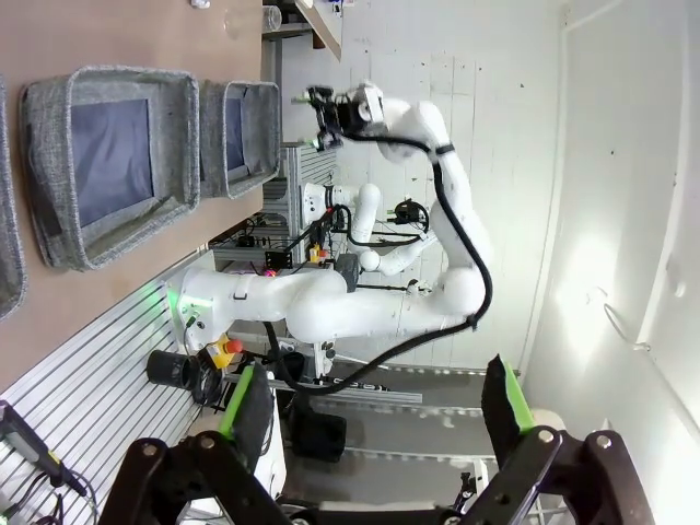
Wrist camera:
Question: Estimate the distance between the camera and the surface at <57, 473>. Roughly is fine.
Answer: 0.4m

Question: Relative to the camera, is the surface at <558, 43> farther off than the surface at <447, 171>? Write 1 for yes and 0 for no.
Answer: 1

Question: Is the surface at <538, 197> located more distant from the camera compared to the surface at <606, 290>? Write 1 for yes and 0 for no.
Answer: 1

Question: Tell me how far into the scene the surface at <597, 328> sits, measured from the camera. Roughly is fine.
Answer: 2.4m

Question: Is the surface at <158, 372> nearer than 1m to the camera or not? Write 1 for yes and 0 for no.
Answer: 1

